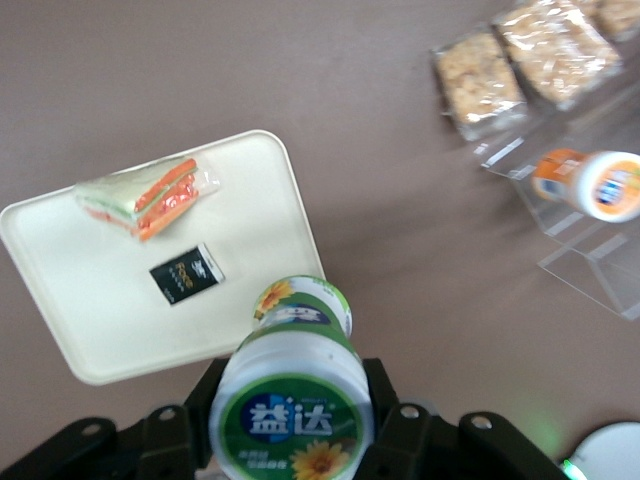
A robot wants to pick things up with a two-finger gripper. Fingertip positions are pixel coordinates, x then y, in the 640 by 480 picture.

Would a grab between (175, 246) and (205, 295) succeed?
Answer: Yes

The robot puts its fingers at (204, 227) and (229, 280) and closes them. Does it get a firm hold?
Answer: No

